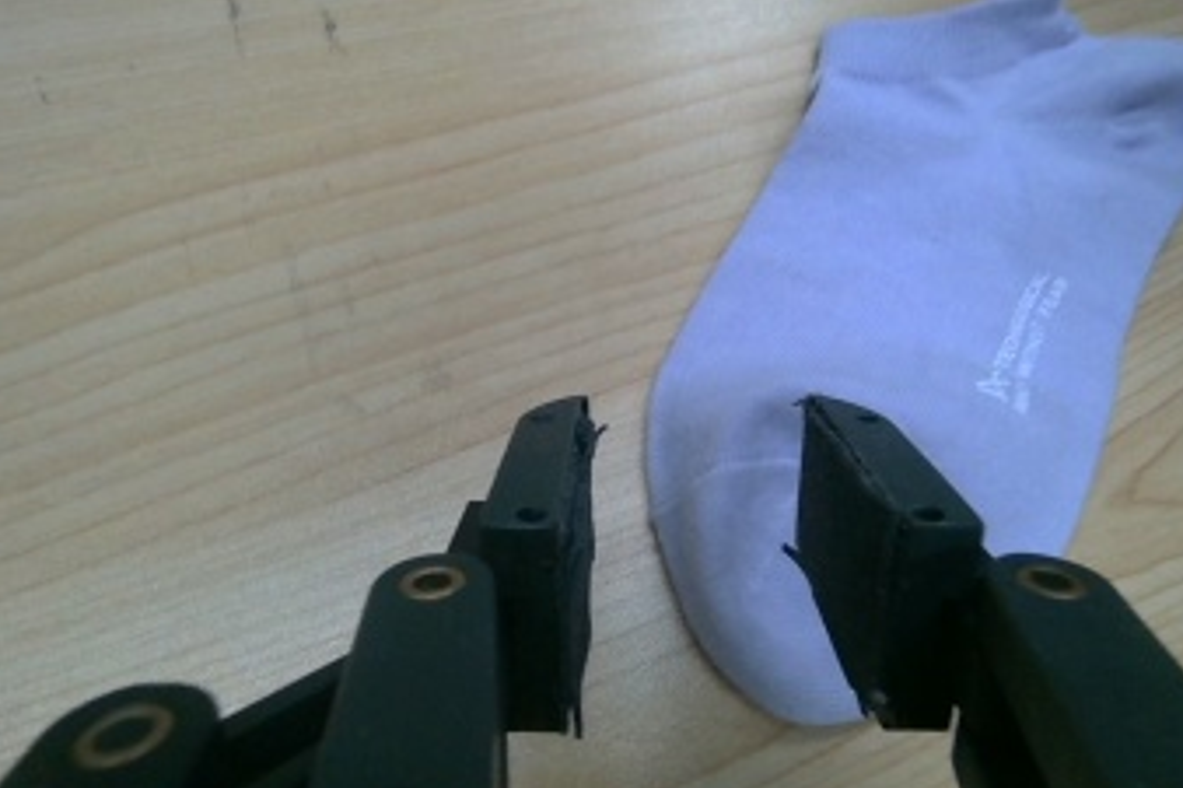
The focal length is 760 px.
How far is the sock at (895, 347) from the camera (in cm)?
14.7
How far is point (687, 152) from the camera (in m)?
0.17
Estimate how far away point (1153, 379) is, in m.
0.16
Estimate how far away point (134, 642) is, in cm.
12.0
